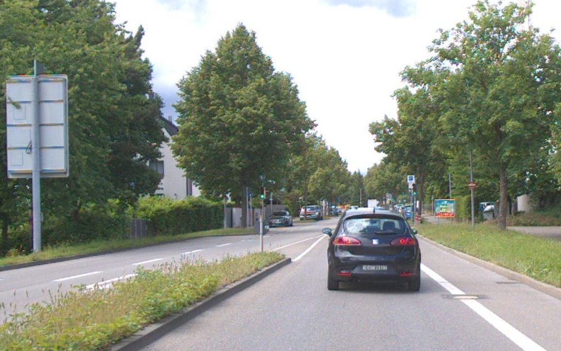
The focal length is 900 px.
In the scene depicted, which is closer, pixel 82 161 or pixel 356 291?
pixel 356 291

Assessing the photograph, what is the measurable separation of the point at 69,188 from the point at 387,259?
80.2 feet

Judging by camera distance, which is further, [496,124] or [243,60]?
[243,60]

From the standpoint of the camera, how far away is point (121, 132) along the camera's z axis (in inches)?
1702

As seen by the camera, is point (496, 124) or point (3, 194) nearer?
point (3, 194)

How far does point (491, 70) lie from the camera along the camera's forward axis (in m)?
42.0

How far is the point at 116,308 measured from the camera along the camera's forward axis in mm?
10525

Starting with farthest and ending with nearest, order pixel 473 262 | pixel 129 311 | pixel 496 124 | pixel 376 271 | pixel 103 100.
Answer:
1. pixel 496 124
2. pixel 103 100
3. pixel 473 262
4. pixel 376 271
5. pixel 129 311

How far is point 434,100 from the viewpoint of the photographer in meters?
42.9

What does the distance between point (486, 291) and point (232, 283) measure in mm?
4689

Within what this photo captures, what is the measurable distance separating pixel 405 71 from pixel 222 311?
109 feet

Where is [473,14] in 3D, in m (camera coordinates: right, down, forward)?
(9.64, -7.67, 44.30)

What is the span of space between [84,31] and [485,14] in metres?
18.5

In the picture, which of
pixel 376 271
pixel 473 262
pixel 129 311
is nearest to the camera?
pixel 129 311

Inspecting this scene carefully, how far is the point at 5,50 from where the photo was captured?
1462 inches

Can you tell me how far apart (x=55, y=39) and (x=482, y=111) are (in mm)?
19069

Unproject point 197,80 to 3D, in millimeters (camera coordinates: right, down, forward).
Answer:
(-5299, -5847, 58984)

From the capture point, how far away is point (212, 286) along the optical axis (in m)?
13.5

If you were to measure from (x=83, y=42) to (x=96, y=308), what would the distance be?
29611mm

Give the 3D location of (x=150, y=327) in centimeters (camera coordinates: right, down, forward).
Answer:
(-149, 168, 1052)

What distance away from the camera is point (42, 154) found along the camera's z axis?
109 ft

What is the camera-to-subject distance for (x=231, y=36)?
61284 millimetres

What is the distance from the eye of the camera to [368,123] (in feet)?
245
